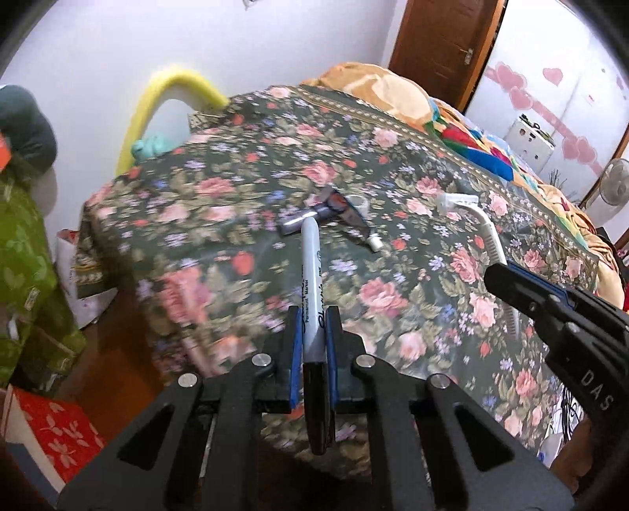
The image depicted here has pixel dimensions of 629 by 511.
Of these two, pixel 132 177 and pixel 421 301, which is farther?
pixel 132 177

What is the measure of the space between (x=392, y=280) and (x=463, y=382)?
6.19 inches

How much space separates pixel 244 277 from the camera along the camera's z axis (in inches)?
9.88

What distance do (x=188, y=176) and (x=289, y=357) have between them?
12.61 inches

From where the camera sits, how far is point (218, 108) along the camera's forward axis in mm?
923

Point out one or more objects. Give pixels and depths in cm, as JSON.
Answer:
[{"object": "squeezed purple tube", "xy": [349, 214], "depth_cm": 29.8}, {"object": "marker", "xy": [313, 271], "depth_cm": 12.8}, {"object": "bed", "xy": [244, 185], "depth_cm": 31.5}]

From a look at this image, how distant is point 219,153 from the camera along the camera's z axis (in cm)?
34.3

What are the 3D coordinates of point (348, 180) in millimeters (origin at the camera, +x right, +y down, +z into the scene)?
(56, -123, 390)

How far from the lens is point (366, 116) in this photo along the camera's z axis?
1.534 ft

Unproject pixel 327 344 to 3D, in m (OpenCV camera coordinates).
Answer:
(0.005, 0.036, 0.091)

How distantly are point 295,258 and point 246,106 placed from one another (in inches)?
15.06

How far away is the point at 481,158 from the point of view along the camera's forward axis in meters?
0.446

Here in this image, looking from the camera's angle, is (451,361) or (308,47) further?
(308,47)

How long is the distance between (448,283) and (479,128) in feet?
3.531

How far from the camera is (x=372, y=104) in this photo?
1.640ft

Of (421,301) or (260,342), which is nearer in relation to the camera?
(260,342)

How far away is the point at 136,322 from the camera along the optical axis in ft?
2.009

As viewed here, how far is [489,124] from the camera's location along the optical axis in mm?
1349
